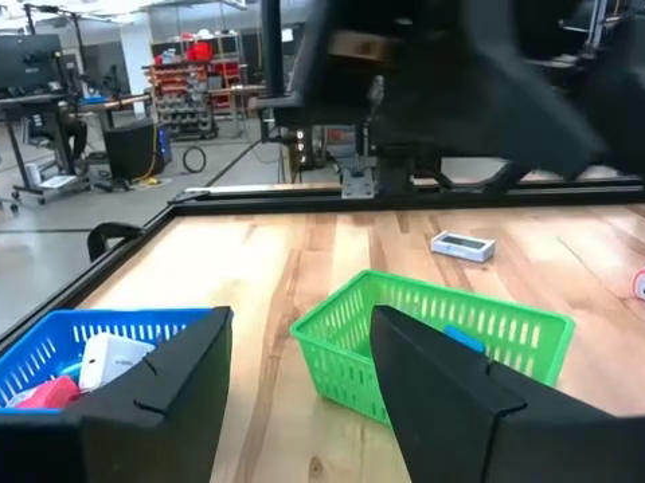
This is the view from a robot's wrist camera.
- Gripper should close in on the green basket at (523, 333). Down or up in the image?
- down
- The white charger at (114, 353) doesn't move. Which way, right or left, does the green basket at (523, 333) need to travel in the image to reach it?
- left
- Which vertical direction in image space decreases the gripper's distance from the white charger at (114, 353)?
- down
